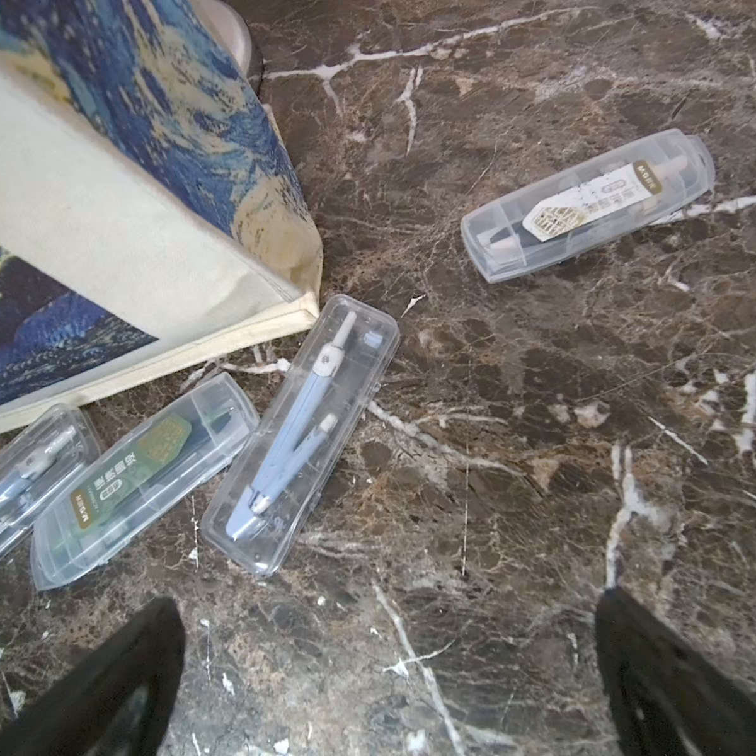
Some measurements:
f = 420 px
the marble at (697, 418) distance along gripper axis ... 112 mm.
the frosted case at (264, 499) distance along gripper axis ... 102 mm.
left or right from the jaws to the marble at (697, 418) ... Right.
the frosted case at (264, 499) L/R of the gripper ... Left.
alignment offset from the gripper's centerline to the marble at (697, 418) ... Right: 148 mm, down: 20 mm.
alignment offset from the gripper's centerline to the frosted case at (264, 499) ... Left: 63 mm, down: 60 mm.
